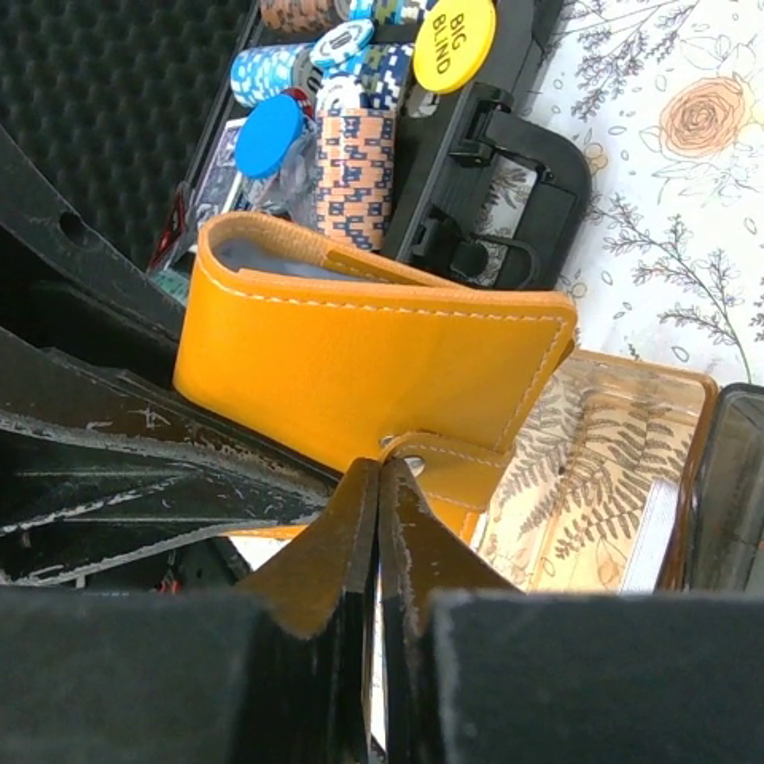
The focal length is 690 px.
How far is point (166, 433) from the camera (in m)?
0.139
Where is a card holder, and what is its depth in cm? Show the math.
Pixel: (373, 362)
Edges: (198, 257), (523, 422)
Apparent size = sqrt((523 - 198)**2 + (422 - 257)**2) = 364 px
Actual size ~ 6.9 cm
Depth = focal length * actual size / apparent size = 690 * 6.9 / 364 = 13.1 cm
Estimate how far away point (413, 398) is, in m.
0.132
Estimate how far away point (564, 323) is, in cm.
11.8
